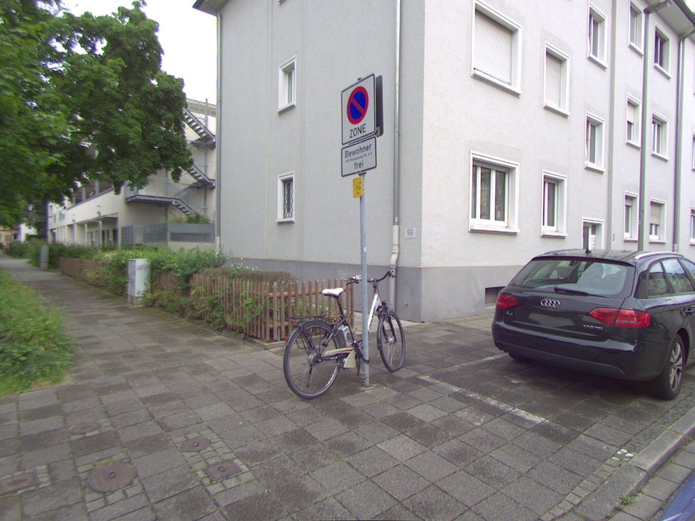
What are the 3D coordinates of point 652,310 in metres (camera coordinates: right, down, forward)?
(2.85, 0.45, 3.92)

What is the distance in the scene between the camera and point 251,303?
6.37 m

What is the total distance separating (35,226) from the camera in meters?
65.9

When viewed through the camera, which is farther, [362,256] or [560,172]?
[560,172]

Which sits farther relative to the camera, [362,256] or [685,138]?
[685,138]

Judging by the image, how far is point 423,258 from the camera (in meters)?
8.00

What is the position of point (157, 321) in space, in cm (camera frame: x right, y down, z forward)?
(-359, 110, 835)

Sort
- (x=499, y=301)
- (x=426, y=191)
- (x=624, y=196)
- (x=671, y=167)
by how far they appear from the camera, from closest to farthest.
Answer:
1. (x=499, y=301)
2. (x=426, y=191)
3. (x=624, y=196)
4. (x=671, y=167)

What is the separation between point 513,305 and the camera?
4735mm

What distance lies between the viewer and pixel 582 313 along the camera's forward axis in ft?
13.4

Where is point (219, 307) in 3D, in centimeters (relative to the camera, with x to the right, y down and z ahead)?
(-213, 75, 732)

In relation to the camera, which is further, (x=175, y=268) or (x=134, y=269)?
(x=134, y=269)

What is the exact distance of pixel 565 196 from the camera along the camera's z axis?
11.3 m

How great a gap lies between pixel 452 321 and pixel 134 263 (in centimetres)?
720

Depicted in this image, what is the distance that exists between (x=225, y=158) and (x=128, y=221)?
17.0m

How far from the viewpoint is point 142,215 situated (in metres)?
29.6

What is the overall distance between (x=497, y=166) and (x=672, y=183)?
37.8 feet

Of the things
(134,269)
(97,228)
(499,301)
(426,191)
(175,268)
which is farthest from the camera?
(97,228)

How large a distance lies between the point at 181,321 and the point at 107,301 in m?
4.32

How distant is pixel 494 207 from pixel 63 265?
68.0 ft

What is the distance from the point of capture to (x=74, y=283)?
1660cm

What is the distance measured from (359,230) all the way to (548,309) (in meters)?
5.50

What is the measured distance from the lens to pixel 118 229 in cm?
2893
